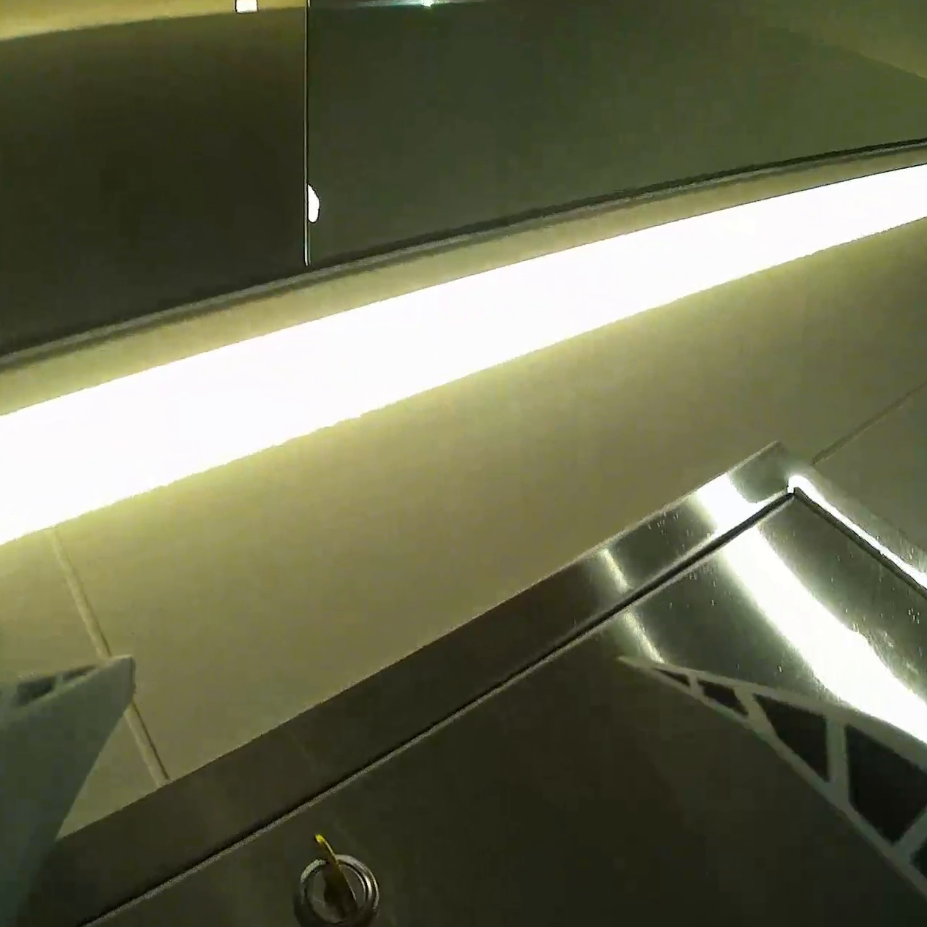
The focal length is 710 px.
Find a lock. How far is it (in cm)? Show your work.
Pixel: (335, 898)
Endpoints: (299, 879), (377, 910)
Size in pixels = √((377 − 299)² + (910 − 879)²) = 84 px
Actual size ≈ 2.2 cm
Distance = focal length × actual size ÷ size in pixels = 710 × 2.2 ÷ 84 = 18.6 cm
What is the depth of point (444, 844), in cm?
19.2
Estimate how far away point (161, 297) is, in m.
0.287
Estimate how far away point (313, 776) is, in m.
0.205
